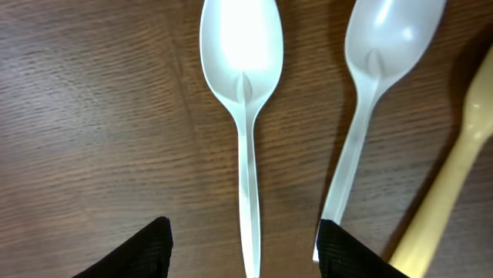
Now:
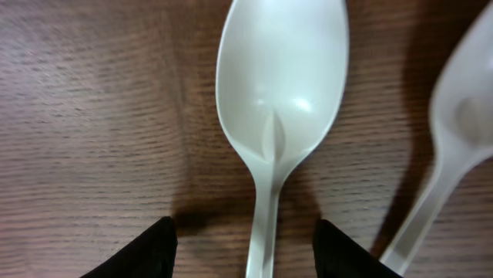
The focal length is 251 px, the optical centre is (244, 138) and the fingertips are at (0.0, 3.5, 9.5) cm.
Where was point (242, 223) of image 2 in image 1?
[232, 158]
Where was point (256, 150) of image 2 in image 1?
[232, 98]
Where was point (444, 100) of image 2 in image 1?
[352, 49]
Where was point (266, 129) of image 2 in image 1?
[239, 84]
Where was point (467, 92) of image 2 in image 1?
[365, 40]
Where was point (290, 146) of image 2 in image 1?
[255, 93]
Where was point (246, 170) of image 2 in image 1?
[229, 116]
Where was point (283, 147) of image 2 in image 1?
[251, 94]
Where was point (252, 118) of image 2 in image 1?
[227, 77]
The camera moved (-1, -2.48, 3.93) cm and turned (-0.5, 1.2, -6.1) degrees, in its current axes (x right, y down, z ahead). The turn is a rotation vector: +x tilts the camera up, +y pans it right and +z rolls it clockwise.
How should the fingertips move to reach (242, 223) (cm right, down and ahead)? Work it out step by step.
Same point in image 1: (232, 158)
Lens distortion: small
Without the rotation = (232, 158) rotated by (0.5, -1.2, 6.1) degrees = (225, 154)
Disparity in y = 154 - 223 = -69 px
Pixels from centre = 154 - 138 = 16 px
Depth = (focal length · move down - pixels from centre · move ahead) / disparity = (251 · (-2.48) - 16 · 3.93) / (-69) = (-622.48 - 62.88) / (-69) = -685.36 / (-69) = 9.9 cm
Right of the camera = (x - centre x) · depth / focal length = (242 - 244) · 9.9 / 251 = -0.1 cm
Down from the camera = (y - centre y) · depth / focal length = (223 - 138) · 9.9 / 251 = 3.4 cm
From the fingertips = (right, down, depth) - fingertips = (-0.1, 3.4, 9.9) - (0.0, 3.5, 9.5) = (-0.1, -0.1, 0.4) cm
Would closing now pinch that exact spot? yes
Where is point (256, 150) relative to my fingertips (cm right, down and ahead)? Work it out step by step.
Same point in image 1: (232, 98)
Lens distortion: small
Without the rotation = (232, 98) rotated by (0.5, -1.2, 6.1) degrees = (231, 94)
Disparity in y = 94 - 150 = -56 px
Pixels from centre = 94 - 138 = -44 px
Depth = (focal length · move down - pixels from centre · move ahead) / disparity = (251 · (-2.48) - (-44) · 3.93) / (-56) = (-622.48 - (-172.92)) / (-56) = -449.56 / (-56) = 8.0 cm
Right of the camera = (x - centre x) · depth / focal length = (256 - 244) · 8.0 / 251 = 0.4 cm
Down from the camera = (y - centre y) · depth / focal length = (150 - 138) · 8.0 / 251 = 0.4 cm
From the fingertips = (right, down, depth) - fingertips = (0.4, 0.4, 8.0) - (0.0, 3.5, 9.5) = (0.4, -3.1, -1.5) cm
Would closing now pinch that exact spot? no
